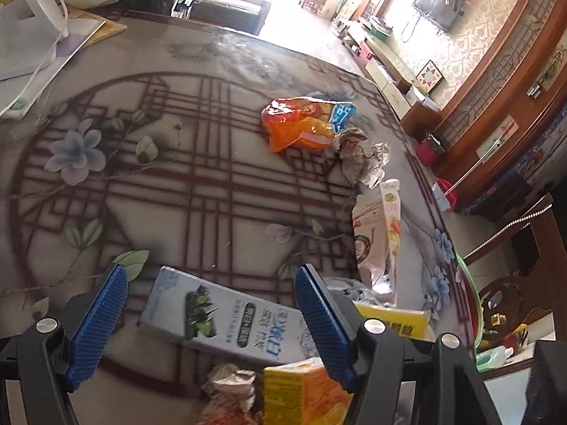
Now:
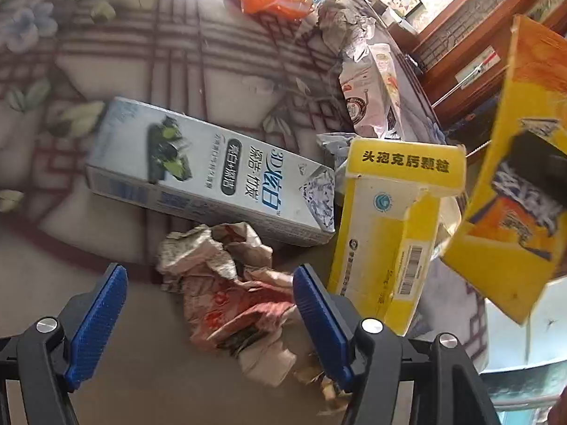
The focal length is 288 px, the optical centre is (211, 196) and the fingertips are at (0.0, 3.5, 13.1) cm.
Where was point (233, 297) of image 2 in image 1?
[237, 419]
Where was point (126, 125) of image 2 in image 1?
[170, 292]
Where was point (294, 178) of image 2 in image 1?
[294, 331]
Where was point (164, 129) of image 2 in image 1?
[198, 296]
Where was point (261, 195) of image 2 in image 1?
[266, 346]
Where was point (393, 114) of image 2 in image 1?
[389, 262]
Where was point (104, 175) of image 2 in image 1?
[152, 328]
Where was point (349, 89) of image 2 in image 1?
[359, 226]
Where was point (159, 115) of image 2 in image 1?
[195, 284]
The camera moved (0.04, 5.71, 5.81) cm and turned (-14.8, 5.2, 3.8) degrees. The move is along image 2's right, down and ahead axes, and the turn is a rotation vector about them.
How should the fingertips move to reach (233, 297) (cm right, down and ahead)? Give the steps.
In image 1: (237, 419)
Lens distortion: too large to triangulate
Depth ≈ 13.8 cm
Right of the camera ≈ 1.1 cm
Down from the camera ≈ 5.0 cm
Offset = (right, down, depth) - fingertips = (1.1, 5.0, 13.8) - (0.0, 3.5, 13.1) = (1.1, 1.5, 0.7) cm
If I closed now, would that point be between the fingertips? maybe
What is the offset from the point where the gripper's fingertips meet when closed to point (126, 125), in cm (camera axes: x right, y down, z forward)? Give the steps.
In image 1: (170, 292)
Lens distortion: too large to triangulate
Depth ≈ 14.7 cm
Right of the camera ≈ -4.5 cm
Down from the camera ≈ -3.8 cm
Offset = (right, down, depth) - fingertips = (-4.5, -3.8, 14.7) - (0.0, 3.5, 13.1) = (-4.5, -7.3, 1.6) cm
If I closed now, would that point be between the fingertips? no
